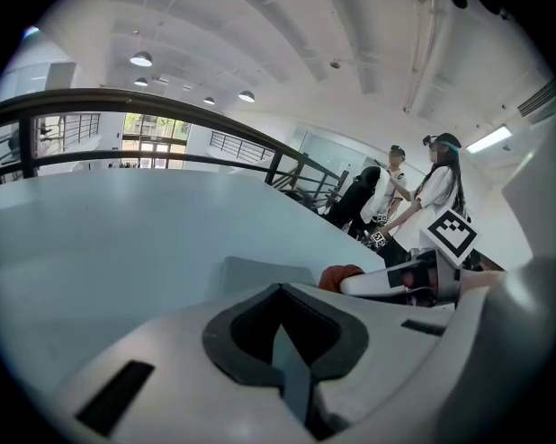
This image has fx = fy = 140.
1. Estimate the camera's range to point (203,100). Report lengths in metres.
3.68 meters
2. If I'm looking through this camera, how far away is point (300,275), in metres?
0.24 meters
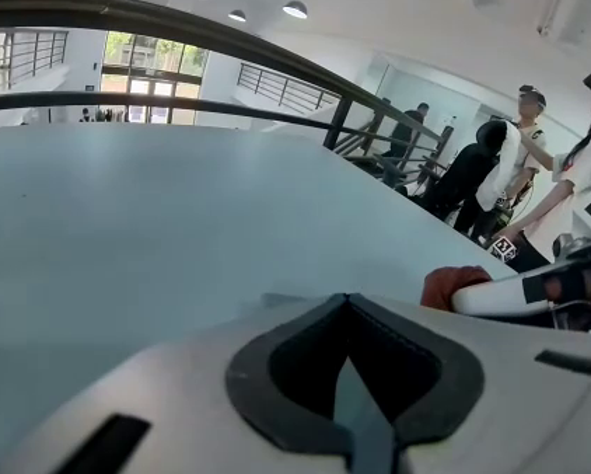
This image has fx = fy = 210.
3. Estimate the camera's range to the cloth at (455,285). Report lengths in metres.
0.16 meters
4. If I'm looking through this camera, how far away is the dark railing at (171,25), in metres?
0.34 meters
